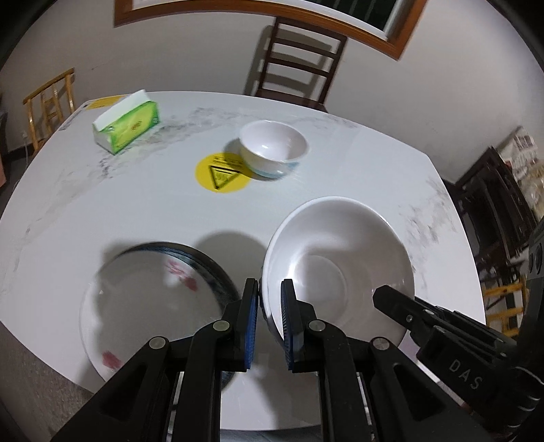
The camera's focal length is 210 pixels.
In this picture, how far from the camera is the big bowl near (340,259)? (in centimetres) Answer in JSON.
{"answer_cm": 16.7}

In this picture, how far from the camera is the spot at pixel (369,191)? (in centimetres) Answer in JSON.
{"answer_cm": 40.5}

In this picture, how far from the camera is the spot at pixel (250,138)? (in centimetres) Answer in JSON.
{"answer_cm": 34.7}

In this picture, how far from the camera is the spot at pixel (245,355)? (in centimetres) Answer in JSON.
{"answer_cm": 6.6}

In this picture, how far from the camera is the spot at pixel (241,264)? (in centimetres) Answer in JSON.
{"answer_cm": 26.9}

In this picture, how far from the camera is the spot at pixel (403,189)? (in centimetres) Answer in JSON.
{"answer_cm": 44.8}

